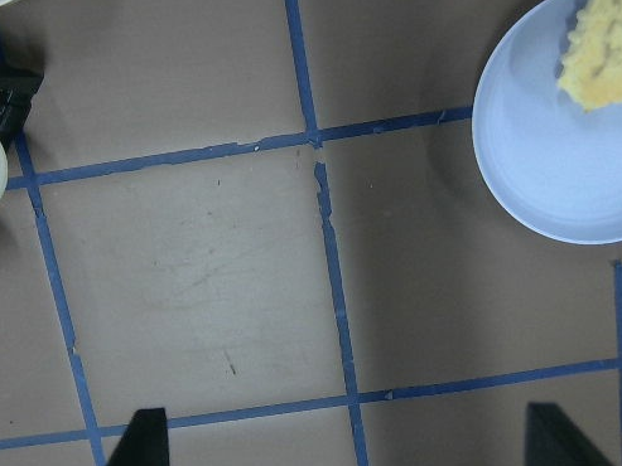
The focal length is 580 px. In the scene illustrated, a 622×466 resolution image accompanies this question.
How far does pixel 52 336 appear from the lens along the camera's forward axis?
51.6cm

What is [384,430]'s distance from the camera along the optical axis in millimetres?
541

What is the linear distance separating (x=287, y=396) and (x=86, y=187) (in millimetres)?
253

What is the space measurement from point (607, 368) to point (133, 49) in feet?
1.600

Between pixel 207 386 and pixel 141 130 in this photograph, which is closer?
pixel 141 130

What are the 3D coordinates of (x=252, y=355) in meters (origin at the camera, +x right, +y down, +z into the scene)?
(-0.052, 0.109, 0.522)

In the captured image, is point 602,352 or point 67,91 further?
point 602,352

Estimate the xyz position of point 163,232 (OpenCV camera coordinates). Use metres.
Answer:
(-0.125, -0.001, 0.491)

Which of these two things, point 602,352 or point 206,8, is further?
point 602,352

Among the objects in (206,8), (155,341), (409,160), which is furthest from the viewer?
(155,341)

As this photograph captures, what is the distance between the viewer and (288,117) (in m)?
0.467

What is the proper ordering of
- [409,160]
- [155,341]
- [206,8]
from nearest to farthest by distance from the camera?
[206,8] → [409,160] → [155,341]

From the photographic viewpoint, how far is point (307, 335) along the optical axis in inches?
20.36

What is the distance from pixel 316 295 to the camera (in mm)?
507

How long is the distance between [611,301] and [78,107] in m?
0.476

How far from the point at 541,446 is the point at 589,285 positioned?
0.412m

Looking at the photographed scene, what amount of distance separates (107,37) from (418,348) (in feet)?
1.205

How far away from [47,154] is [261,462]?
0.335 m

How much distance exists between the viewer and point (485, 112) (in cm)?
45.6

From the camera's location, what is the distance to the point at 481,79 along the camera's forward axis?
17.25 inches

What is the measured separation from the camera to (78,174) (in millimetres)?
477

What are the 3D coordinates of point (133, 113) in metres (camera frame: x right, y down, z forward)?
(-0.144, -0.096, 0.465)

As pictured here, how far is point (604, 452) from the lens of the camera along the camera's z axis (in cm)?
55.0
